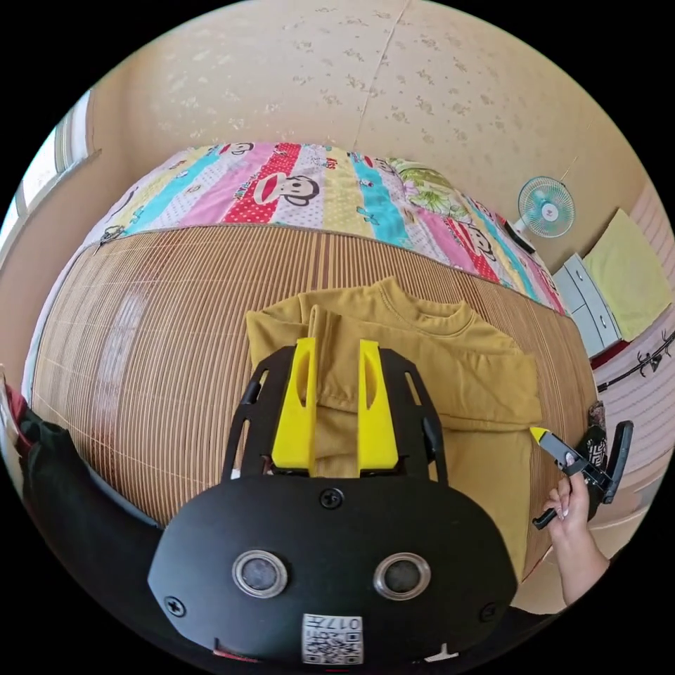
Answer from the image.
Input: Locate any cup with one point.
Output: The camera can't see the cup from here.
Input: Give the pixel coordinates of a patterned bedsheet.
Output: (295,186)
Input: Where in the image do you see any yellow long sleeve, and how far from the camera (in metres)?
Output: (450,365), 0.263 m
